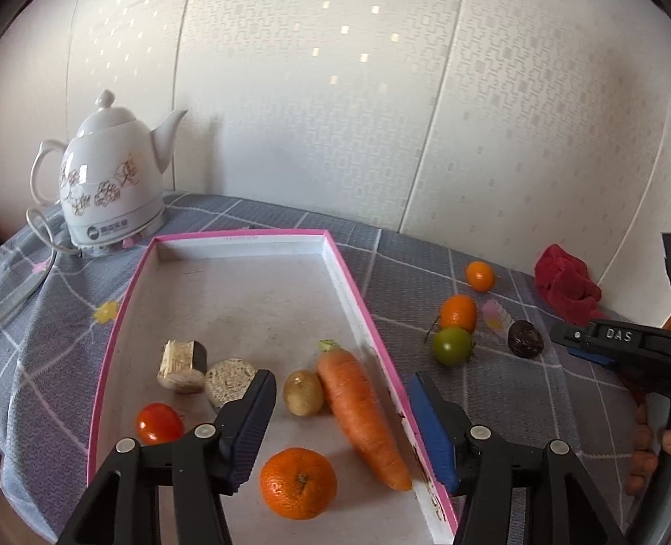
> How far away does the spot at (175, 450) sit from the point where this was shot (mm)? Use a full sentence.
The depth of the spot at (175, 450) is 59 mm.
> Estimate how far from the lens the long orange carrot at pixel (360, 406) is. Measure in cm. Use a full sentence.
The camera sees the long orange carrot at pixel (360, 406) at a depth of 15.1 cm.
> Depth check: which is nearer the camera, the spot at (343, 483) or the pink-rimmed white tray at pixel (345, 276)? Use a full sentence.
Comparing how far the spot at (343, 483) and the pink-rimmed white tray at pixel (345, 276) are from the camera, the nearer is the spot at (343, 483).
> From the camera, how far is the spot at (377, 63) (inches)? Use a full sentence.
The spot at (377, 63) lies at roughly 11.1 in from the camera.
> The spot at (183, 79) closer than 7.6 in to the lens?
no
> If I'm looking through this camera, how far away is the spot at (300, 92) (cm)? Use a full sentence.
The spot at (300, 92) lies at roughly 32.2 cm from the camera.
